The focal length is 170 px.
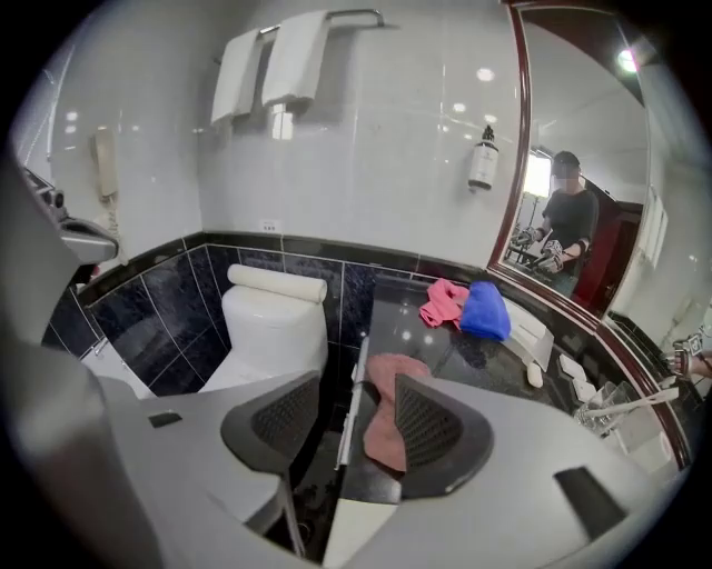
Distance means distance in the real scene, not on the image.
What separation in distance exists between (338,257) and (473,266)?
43.8cm

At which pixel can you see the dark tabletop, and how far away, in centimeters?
(428, 341), 31.2 centimeters

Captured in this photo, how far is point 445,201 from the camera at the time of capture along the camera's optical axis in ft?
1.325

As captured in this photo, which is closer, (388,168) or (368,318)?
(388,168)

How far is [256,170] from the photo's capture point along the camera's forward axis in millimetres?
440

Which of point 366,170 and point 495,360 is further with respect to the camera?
point 366,170

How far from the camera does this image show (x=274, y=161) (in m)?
0.421

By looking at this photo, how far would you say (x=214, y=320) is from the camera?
73.5 centimetres

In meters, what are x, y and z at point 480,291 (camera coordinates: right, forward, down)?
(0.296, 0.354, 0.007)

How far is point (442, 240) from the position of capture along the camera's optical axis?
45.8 cm

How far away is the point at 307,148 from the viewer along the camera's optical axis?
0.392 metres

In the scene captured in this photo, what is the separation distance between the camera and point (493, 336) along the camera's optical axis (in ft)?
0.905

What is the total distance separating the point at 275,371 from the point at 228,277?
0.423m

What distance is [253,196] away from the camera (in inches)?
19.12

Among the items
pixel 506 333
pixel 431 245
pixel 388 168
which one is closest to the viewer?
pixel 506 333

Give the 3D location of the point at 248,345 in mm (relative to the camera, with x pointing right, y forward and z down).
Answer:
(-413, 554, 213)

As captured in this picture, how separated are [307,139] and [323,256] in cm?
36.6

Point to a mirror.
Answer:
(590, 168)

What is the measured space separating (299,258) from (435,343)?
1.631ft
